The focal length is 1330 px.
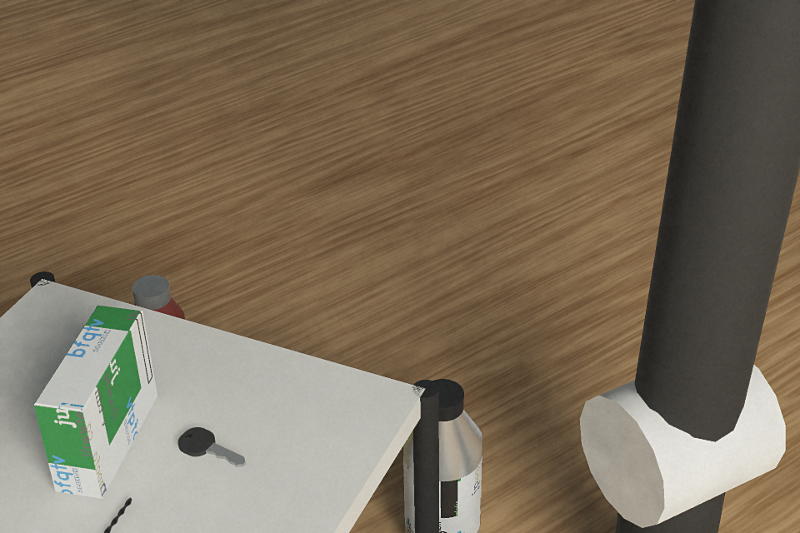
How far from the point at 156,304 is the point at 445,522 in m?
0.300

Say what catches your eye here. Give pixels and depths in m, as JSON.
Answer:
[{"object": "key", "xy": [207, 445], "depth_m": 0.792}]

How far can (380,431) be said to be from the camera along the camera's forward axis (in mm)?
803

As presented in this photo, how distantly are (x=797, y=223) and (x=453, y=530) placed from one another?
0.560m

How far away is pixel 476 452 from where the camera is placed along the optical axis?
94.6cm

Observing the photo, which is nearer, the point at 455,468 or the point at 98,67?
the point at 455,468

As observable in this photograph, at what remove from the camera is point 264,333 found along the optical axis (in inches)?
47.79

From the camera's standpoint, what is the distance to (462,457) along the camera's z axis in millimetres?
938

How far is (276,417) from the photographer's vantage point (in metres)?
0.815

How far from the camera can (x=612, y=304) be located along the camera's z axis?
123.8 centimetres

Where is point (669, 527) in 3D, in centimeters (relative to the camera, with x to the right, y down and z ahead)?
(17.2, 16.6, 84.7)

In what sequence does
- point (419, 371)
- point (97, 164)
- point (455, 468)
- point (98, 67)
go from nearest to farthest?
point (455, 468)
point (419, 371)
point (97, 164)
point (98, 67)

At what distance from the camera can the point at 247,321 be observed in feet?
4.028

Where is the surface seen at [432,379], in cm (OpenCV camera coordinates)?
(2.9, 9.8, 116.0)

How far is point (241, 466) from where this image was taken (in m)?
0.781

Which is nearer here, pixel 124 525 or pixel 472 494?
pixel 124 525

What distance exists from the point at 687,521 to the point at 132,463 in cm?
34.7

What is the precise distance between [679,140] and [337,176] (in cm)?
75.9
